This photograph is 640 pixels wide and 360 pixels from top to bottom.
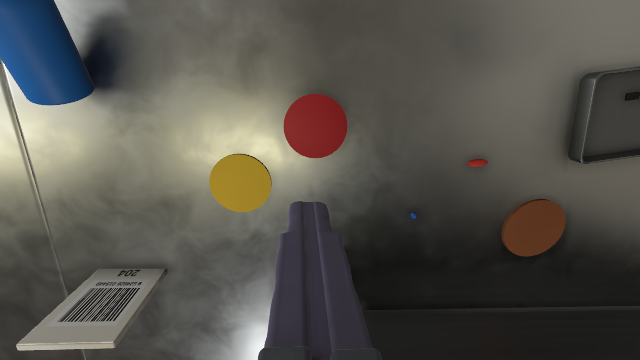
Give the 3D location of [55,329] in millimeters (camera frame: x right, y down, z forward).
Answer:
(-269, 152, 290)

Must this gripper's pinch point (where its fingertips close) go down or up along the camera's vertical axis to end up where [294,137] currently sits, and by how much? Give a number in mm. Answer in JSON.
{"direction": "up", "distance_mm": 71}

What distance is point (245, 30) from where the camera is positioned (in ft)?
1.004

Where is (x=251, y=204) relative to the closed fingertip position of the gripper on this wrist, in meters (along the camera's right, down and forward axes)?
(-0.081, 0.011, 0.198)

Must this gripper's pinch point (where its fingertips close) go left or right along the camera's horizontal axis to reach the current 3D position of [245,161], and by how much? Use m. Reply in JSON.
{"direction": "left", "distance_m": 0.084}

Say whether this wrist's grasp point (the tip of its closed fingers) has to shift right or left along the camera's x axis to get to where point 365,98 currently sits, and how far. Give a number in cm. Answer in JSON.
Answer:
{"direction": "right", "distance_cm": 6.1}

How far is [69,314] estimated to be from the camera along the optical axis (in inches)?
12.14

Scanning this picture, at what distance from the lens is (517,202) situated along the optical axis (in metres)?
0.396

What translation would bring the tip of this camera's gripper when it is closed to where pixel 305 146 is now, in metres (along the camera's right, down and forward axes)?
(-0.010, -0.061, 0.176)

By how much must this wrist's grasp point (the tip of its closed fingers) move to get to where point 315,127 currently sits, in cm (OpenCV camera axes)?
(0.2, -8.2, 16.9)

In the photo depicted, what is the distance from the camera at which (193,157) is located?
346mm

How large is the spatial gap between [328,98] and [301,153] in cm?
7.2

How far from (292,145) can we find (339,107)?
0.071 metres

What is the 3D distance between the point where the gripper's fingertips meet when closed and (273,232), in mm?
231

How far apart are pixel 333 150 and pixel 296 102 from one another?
2.82 inches

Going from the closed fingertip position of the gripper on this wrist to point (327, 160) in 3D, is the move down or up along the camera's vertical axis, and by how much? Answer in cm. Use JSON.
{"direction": "up", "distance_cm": 4.5}

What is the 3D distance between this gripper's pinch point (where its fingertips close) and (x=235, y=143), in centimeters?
21.1

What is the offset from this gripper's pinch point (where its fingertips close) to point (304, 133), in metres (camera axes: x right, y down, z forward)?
(-0.011, -0.075, 0.171)

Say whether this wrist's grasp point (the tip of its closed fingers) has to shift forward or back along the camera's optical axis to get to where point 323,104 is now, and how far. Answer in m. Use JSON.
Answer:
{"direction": "forward", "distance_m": 0.162}

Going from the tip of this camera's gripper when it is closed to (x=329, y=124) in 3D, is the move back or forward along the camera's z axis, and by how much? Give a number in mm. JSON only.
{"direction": "forward", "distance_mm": 169}
